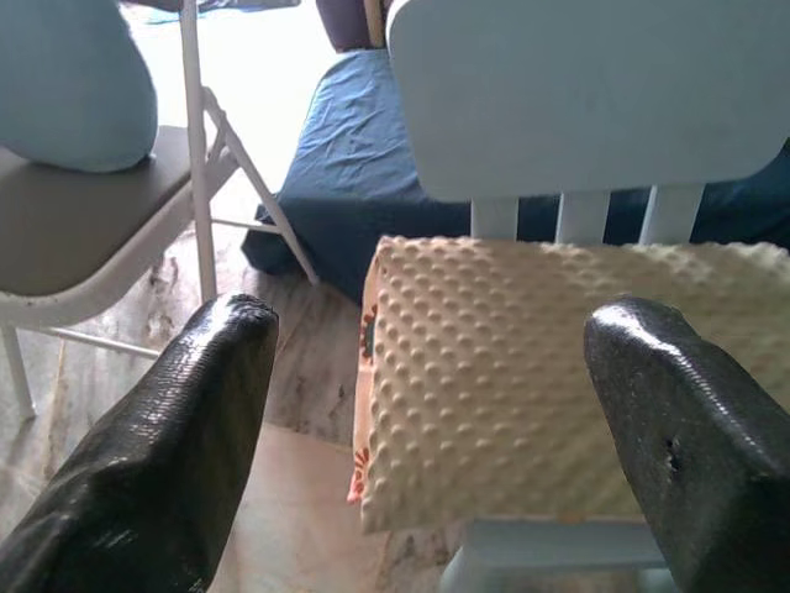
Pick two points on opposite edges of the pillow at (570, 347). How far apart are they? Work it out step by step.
Real size ~ 25.3 cm
Edge pixels: (567, 519), (572, 246)
Apparent size = sqrt((572 - 567)**2 + (519 - 246)**2) = 273 px
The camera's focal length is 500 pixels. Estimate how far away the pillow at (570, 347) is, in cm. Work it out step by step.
Depth = focal length * real size / apparent size = 500 * 25.3 / 273 = 46.3 cm
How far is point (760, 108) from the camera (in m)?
0.44
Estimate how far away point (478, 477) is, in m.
0.39
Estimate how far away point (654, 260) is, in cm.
48.5
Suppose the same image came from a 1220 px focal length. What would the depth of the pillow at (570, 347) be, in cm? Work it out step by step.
Depth = focal length * real size / apparent size = 1220 * 25.3 / 273 = 113.1 cm
